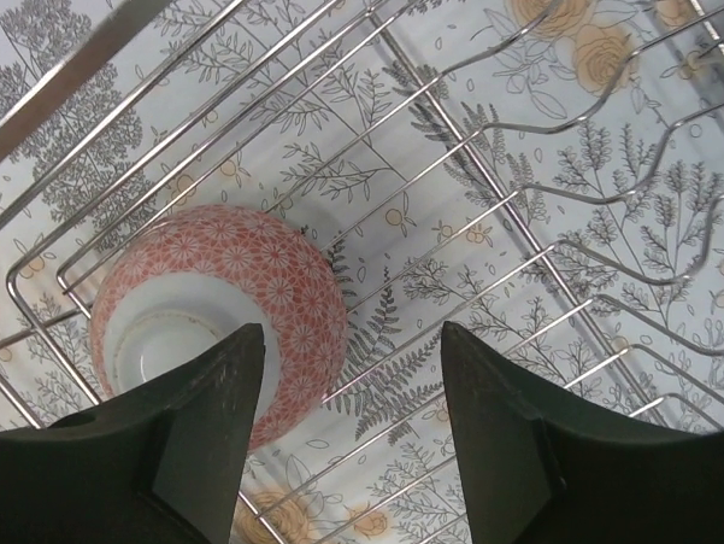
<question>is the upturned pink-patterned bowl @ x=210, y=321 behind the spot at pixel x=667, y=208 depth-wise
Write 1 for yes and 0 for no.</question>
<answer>0</answer>
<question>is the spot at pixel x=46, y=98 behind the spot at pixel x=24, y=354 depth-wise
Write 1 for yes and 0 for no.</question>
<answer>0</answer>
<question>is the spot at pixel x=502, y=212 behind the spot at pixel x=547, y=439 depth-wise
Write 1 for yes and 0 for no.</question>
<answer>1</answer>
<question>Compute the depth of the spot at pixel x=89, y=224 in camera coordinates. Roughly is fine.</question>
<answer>25 centimetres</answer>
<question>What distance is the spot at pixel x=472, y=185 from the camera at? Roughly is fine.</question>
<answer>24 centimetres</answer>
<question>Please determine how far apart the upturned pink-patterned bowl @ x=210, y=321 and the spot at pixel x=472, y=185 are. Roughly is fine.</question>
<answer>14 centimetres</answer>
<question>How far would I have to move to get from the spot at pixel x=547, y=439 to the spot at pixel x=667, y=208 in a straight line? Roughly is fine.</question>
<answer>21 centimetres</answer>
